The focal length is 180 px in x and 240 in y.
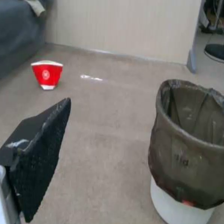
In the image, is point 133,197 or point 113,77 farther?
point 113,77

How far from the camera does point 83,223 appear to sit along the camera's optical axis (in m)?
0.50

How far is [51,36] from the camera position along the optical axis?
1486mm

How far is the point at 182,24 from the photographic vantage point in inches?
54.61

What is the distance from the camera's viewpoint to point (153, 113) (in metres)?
0.95

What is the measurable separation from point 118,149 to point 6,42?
71.8cm

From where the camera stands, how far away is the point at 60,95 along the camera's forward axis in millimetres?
971

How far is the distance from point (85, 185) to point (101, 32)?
107.3 centimetres

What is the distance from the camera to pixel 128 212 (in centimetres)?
54.2

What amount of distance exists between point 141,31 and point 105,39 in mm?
287

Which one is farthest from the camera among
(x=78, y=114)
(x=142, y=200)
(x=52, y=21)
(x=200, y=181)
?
(x=52, y=21)

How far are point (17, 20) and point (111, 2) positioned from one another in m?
0.66

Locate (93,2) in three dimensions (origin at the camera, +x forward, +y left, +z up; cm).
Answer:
(137.4, 13.5, 61.5)

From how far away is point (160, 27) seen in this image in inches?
55.29

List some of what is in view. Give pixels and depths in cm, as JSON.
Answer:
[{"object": "trash can", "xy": [192, 150], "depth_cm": 38.7}]

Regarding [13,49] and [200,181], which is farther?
[13,49]

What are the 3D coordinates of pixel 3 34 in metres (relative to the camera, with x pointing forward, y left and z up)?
(0.943, 0.536, 0.287)

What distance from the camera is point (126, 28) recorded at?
1.43 metres
